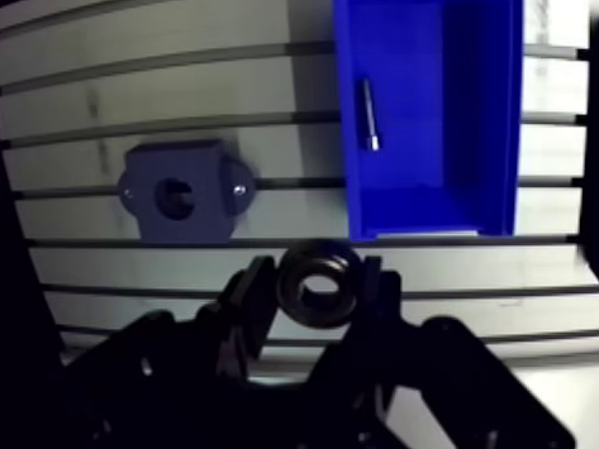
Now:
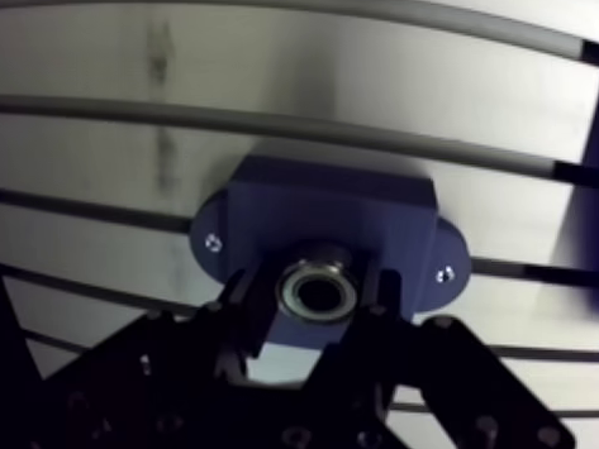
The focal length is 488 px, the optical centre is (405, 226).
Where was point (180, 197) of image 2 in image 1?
[114, 174]
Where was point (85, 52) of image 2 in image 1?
[58, 107]
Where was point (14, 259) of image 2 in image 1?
[33, 233]
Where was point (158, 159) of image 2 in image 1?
[99, 156]
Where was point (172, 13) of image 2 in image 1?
[94, 81]
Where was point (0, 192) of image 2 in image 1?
[22, 195]
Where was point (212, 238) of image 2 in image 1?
[127, 190]
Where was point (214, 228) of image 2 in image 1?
[127, 185]
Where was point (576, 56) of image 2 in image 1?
[282, 52]
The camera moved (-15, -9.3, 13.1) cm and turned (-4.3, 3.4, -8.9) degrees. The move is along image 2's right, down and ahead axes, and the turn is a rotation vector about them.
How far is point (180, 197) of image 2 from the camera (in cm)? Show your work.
In image 1: (114, 174)
Lens distortion: too large to triangulate
Estimated depth ≈ 19.0 cm
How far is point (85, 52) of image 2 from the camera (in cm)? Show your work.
In image 1: (58, 107)
Lens distortion: too large to triangulate
Estimated depth ≈ 15.6 cm
